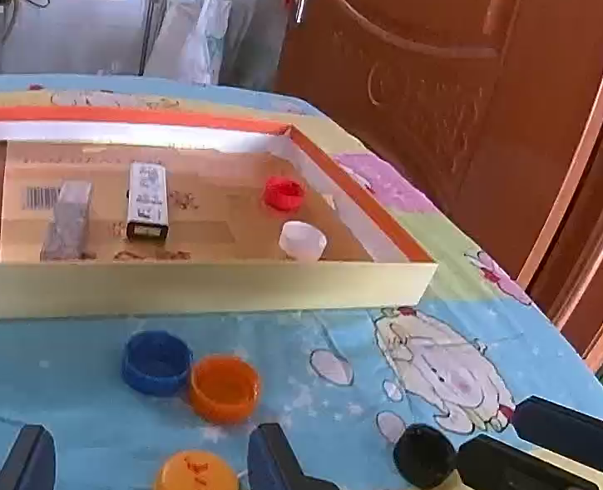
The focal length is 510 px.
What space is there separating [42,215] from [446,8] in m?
0.749

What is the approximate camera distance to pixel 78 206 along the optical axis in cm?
26.6

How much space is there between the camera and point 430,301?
0.345m

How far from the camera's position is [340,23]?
1026mm

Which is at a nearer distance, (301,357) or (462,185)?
(301,357)

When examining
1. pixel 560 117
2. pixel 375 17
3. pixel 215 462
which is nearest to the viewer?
pixel 215 462

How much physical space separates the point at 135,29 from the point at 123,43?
84mm

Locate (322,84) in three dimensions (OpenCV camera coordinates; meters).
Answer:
(0.060, -0.355, 1.105)

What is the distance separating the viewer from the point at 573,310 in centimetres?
65.5

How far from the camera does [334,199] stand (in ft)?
1.354

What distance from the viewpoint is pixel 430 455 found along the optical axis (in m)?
0.210

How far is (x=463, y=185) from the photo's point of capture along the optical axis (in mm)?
787

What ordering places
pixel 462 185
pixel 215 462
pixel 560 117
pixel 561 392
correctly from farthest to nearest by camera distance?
pixel 462 185, pixel 560 117, pixel 561 392, pixel 215 462

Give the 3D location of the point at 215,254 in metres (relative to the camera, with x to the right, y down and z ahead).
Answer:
(-0.052, 0.006, 0.303)

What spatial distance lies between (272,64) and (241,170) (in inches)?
55.85

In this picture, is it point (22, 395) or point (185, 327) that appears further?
point (185, 327)

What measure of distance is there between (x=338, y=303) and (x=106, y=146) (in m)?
0.234

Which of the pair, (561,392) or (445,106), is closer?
(561,392)

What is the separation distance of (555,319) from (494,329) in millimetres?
406

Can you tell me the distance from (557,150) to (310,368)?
55.9cm

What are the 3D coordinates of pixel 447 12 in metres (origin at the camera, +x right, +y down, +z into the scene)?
(0.266, -0.386, 0.775)

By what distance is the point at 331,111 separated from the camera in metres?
1.080

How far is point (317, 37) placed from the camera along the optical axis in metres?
1.102
